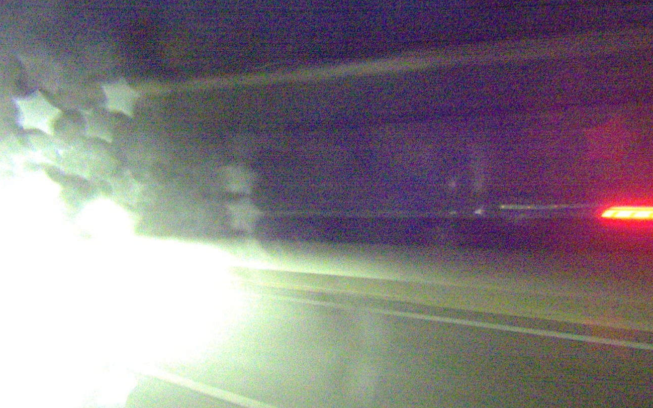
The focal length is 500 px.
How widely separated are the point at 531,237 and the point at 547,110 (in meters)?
17.0

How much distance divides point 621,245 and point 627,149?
1527 centimetres

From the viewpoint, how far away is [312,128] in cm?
3144

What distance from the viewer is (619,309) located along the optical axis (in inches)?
268

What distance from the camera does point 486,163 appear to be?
23.9 meters

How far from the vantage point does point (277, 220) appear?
42.5 ft

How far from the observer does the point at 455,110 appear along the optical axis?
972 inches

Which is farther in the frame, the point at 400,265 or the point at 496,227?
the point at 496,227

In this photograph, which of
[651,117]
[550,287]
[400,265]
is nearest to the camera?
[550,287]

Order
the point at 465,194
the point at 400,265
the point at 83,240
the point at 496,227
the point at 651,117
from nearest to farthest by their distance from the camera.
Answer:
the point at 400,265 → the point at 496,227 → the point at 83,240 → the point at 651,117 → the point at 465,194

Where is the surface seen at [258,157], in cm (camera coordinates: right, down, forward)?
(-441, -288, 3184)

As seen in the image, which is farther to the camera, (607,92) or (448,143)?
(448,143)

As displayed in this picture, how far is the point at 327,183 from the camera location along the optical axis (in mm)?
29224

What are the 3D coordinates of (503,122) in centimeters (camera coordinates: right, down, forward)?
(784, -353, 2355)

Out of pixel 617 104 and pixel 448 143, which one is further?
pixel 448 143

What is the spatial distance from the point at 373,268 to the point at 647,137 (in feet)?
54.6

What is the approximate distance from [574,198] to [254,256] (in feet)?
54.0

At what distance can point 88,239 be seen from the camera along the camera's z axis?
14316mm

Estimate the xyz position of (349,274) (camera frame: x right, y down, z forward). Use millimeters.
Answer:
(399, 1244, 9153)

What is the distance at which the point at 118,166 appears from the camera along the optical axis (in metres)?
2.82

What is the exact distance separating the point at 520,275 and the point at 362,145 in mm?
20456

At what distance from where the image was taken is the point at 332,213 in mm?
12319

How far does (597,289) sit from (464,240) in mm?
2244
